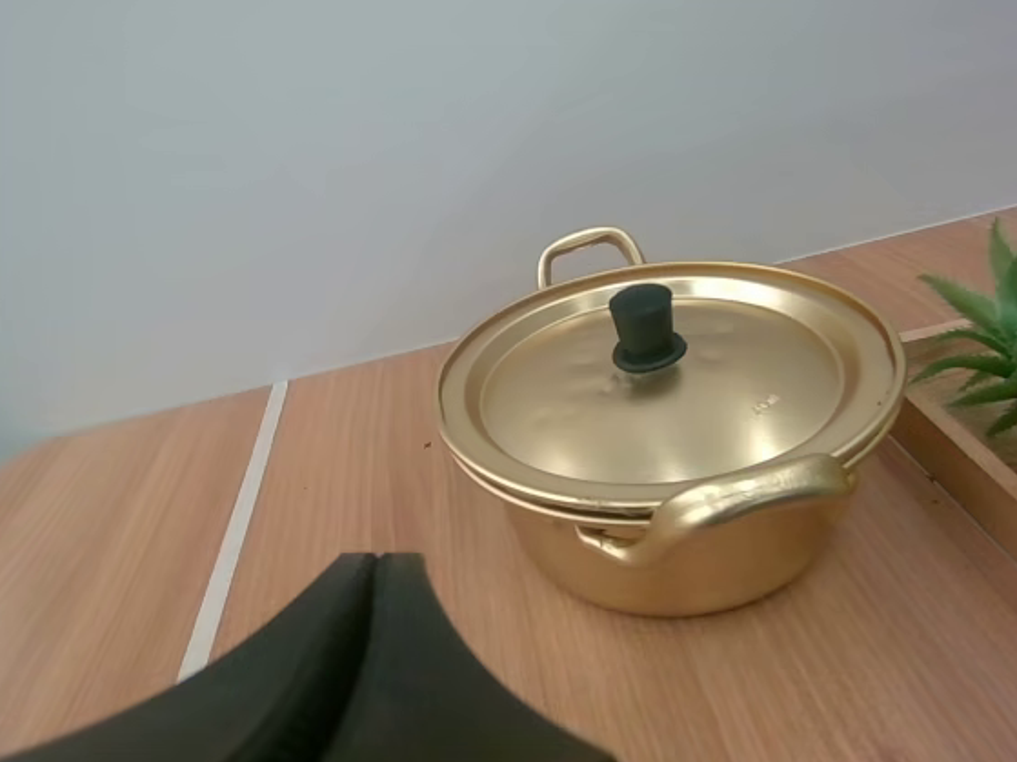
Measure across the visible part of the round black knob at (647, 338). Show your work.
Real size ≈ 3.2 cm
Edges: (637, 286), (653, 370)
Size in the image = √((653 - 637)² + (370 - 286)²) = 86 px
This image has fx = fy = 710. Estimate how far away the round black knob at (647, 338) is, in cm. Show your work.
Distance from the camera = focal length × real size / size in the image = 710 × 3.2 / 86 = 26.4 cm
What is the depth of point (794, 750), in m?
0.21
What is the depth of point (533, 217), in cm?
44.5
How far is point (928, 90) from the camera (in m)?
0.41
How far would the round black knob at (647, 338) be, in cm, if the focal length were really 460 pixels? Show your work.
Distance from the camera = focal length × real size / size in the image = 460 × 3.2 / 86 = 17.1 cm
